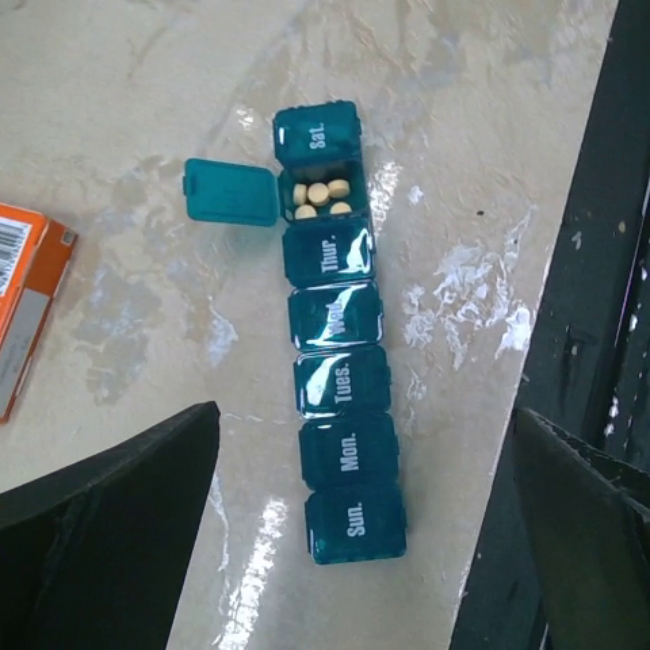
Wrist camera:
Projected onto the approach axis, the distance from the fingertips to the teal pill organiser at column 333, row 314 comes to 0.074 metres.
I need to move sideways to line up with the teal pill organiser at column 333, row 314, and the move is 0.016 metres to the left.
